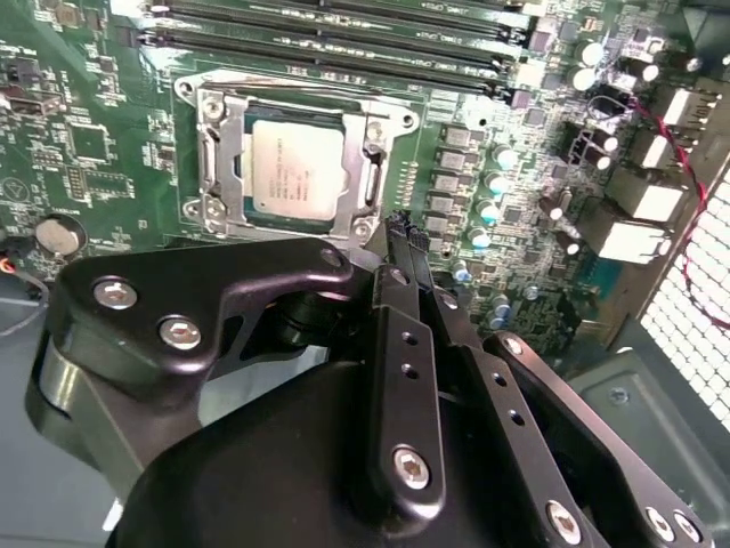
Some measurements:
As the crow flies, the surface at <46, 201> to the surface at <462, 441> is 22.7 centimeters.
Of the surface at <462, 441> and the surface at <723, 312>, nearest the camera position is the surface at <462, 441>.
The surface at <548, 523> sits 6.3 centimeters from the camera.
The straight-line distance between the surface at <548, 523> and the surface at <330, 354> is 6.1 centimeters.
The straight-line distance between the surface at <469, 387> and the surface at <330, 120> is 13.5 centimeters.
